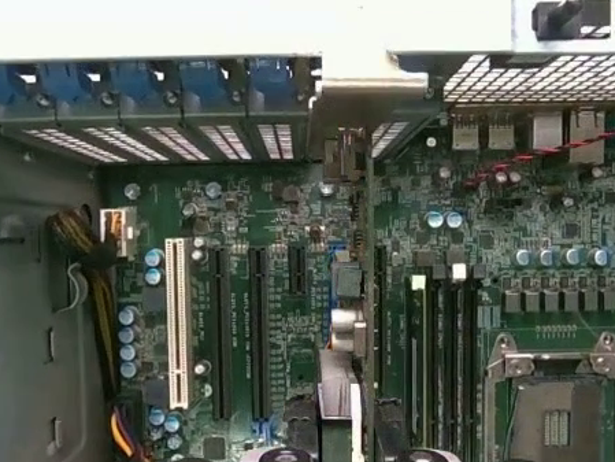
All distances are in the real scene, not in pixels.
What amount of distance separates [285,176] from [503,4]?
0.534ft

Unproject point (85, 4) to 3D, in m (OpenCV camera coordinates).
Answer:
(-0.053, -0.054, 0.131)

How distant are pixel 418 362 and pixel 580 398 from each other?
3.50 inches

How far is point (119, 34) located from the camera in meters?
0.132

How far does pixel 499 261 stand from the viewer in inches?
11.08

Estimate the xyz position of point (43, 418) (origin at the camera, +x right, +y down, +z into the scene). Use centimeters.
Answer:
(-10.7, 7.6, 21.4)

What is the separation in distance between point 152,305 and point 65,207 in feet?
0.215

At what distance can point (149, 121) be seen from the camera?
0.589 feet

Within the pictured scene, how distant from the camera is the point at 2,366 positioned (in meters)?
0.187

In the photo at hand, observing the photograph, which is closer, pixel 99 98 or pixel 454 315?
pixel 99 98

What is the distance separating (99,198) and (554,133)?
0.226m

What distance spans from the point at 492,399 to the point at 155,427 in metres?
0.177

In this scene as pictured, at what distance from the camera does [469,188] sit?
267 mm

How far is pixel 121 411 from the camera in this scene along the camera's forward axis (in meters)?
0.255

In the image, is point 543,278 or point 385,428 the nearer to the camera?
point 385,428

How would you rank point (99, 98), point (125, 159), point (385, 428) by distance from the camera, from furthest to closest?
point (125, 159), point (99, 98), point (385, 428)

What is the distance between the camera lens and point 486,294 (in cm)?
28.1

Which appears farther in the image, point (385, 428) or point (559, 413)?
point (559, 413)

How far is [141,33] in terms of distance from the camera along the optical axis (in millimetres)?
132

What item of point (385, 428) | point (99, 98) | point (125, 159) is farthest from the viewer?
point (125, 159)

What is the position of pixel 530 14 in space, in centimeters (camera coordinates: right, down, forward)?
(5.5, -5.3, 13.4)

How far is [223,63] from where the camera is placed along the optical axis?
0.168 m

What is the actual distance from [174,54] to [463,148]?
17.3 cm
